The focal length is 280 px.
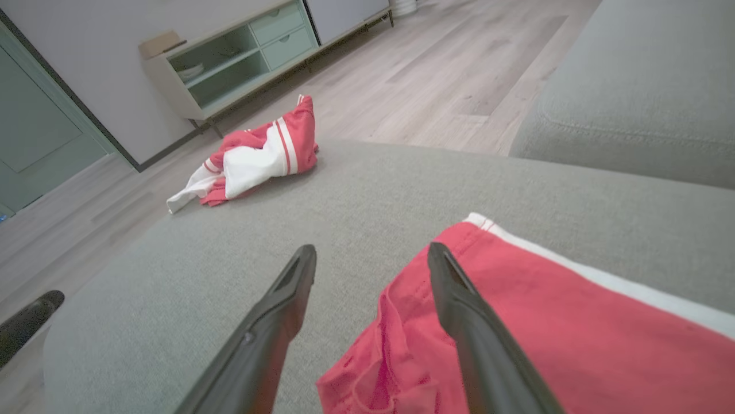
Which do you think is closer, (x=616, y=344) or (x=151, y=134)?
(x=616, y=344)

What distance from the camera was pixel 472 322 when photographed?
2.86 inches

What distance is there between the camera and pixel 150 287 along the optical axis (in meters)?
0.315

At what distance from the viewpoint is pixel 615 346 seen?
0.341ft

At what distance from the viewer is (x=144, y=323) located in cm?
27.9

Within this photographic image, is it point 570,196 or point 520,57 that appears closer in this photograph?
point 570,196

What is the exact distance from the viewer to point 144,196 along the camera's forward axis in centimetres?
152.8

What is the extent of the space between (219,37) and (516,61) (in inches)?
70.11

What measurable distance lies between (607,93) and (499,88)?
962 millimetres

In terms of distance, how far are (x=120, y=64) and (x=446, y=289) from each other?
230.5cm

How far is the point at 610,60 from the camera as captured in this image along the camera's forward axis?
40.7cm

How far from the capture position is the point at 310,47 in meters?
2.039

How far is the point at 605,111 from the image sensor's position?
0.350 meters

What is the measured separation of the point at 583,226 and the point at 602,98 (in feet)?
0.904

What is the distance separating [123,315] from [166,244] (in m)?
0.102

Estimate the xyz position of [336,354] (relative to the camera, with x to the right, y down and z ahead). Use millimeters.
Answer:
(-21, 82, 187)

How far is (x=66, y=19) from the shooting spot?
1342 mm

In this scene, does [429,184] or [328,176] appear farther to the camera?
[328,176]

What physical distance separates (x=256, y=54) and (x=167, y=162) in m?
0.909

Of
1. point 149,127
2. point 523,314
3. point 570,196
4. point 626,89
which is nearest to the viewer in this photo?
point 523,314

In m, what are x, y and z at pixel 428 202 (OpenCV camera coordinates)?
(0.057, -0.027, 0.270)

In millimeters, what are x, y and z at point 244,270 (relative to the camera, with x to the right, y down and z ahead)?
(-121, 39, 277)

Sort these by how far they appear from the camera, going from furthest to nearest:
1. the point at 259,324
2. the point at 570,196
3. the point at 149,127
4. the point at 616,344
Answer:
the point at 149,127 → the point at 570,196 → the point at 616,344 → the point at 259,324
